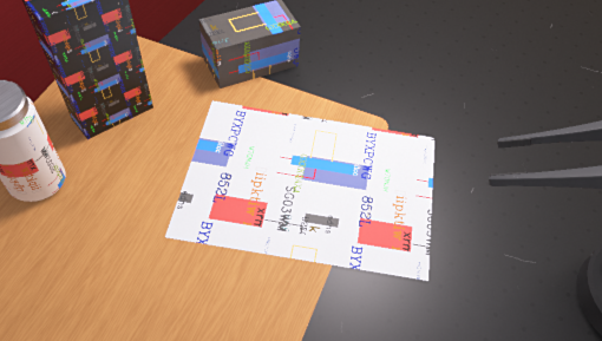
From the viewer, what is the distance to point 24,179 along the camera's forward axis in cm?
63.0

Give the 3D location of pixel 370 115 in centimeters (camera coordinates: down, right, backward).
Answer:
(-7.4, 9.3, -77.4)

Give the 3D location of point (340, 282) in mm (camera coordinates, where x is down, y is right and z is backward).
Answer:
(123, 44, -626)

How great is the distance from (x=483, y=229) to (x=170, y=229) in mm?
364

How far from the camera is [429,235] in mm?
666

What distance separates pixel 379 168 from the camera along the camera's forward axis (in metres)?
0.722

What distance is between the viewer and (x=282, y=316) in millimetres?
600

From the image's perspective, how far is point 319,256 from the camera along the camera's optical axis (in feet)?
2.110

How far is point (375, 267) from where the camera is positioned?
63.9cm

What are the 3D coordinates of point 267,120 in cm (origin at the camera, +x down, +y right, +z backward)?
(-6.4, -4.3, -75.8)

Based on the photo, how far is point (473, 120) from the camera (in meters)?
0.779

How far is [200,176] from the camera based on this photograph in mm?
700

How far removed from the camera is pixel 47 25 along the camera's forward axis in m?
0.587
